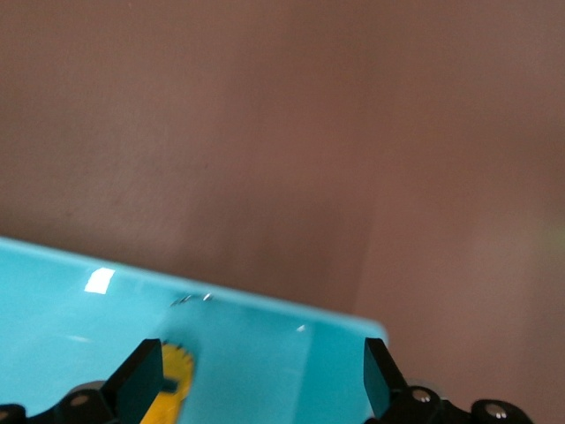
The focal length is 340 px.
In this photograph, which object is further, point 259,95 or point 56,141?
point 259,95

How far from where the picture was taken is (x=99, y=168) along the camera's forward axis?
0.267 meters

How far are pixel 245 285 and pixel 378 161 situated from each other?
17.5 cm

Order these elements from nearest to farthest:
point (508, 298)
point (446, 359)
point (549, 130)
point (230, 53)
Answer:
1. point (230, 53)
2. point (446, 359)
3. point (508, 298)
4. point (549, 130)

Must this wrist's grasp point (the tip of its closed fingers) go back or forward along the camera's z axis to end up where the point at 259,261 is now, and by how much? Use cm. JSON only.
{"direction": "forward", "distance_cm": 13.3}

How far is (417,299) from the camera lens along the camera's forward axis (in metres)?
0.338

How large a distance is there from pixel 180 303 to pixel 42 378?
107mm

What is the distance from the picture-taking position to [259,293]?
0.294 meters

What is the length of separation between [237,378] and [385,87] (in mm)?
306

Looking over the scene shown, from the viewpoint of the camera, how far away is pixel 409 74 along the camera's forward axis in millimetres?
354

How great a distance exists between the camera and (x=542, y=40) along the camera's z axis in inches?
16.15

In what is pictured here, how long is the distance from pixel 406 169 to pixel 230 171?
0.580 feet

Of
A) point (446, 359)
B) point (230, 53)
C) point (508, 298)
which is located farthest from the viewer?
point (508, 298)

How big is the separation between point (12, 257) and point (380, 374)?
0.265 metres

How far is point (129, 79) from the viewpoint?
0.912 ft

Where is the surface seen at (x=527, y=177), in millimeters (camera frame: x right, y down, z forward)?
(278, -43, 389)

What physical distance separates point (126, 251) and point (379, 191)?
23.2cm

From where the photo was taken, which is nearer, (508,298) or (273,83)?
(273,83)

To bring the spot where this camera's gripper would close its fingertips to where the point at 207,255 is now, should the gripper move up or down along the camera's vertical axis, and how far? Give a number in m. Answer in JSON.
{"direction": "up", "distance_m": 0.029}

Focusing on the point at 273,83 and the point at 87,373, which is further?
the point at 273,83

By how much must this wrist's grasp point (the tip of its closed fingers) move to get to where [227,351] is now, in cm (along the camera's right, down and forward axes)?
(-3.8, 5.0, 11.8)

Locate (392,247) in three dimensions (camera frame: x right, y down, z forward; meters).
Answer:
(0.105, 0.031, 0.334)

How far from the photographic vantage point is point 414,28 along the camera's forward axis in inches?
14.17

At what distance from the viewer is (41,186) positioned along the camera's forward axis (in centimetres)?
25.5

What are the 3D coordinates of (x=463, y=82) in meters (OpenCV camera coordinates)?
(0.196, -0.146, 0.373)

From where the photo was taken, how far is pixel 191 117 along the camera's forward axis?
0.290m

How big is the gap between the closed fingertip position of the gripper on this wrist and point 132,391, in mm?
61
